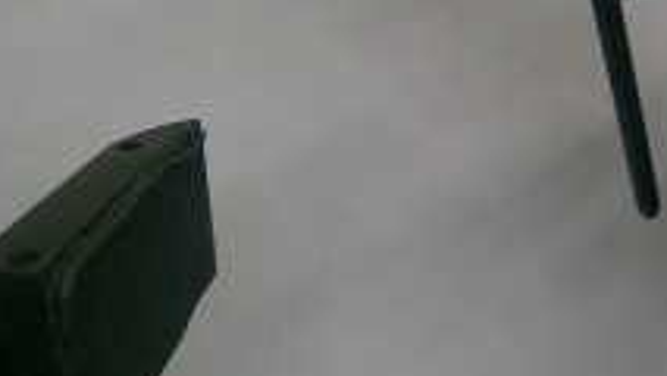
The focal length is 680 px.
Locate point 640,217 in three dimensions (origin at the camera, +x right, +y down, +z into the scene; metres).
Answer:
(0.104, 0.010, 0.220)

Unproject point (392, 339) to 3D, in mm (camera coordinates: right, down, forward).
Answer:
(15, 37, 170)

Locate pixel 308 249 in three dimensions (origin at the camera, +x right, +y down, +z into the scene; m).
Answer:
(-0.006, 0.015, 0.173)

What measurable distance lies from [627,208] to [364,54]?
10.2 cm

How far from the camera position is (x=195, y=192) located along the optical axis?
97 millimetres

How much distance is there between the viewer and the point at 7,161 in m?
0.16

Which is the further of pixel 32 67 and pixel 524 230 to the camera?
pixel 524 230

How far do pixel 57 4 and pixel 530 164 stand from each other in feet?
0.47

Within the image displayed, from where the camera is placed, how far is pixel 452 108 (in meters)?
0.21

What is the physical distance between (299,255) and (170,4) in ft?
0.26

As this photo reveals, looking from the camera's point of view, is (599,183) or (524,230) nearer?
(524,230)

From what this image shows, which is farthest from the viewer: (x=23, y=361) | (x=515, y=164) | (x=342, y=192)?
(x=515, y=164)

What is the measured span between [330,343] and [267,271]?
2.3 centimetres

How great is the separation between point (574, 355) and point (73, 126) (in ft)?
0.47

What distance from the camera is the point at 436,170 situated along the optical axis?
0.20m

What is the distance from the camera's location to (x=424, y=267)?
0.18m

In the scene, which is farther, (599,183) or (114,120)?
(599,183)

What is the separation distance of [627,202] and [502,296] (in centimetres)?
6.8

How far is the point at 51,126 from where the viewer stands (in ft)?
0.54

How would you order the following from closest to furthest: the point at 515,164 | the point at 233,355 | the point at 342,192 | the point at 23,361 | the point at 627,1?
1. the point at 23,361
2. the point at 233,355
3. the point at 342,192
4. the point at 515,164
5. the point at 627,1

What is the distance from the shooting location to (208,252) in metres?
0.10

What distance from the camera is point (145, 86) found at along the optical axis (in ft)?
0.58

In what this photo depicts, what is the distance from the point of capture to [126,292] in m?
0.08
